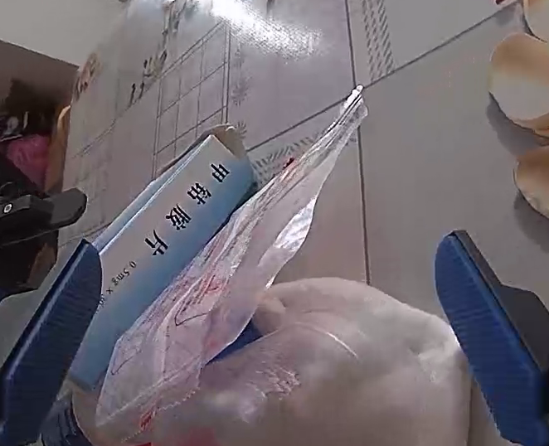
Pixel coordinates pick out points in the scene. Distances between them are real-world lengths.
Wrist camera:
The segment joining the spot at [385, 196] and the spot at [405, 66] has a length of 49 millimeters.
As for the spot at [440, 5] and the spot at [58, 142], the farther away is the spot at [58, 142].
Along the camera's viewing axis, the spot at [405, 66] is 179 millimeters out.
Straight-line distance, the spot at [440, 5] to the spot at [58, 142]: 1235 millimeters.
The spot at [373, 16] appears at a camera distance of 195 millimeters.
Between the spot at [47, 30] and the spot at [385, 196], the one lying at greater depth is the spot at [47, 30].
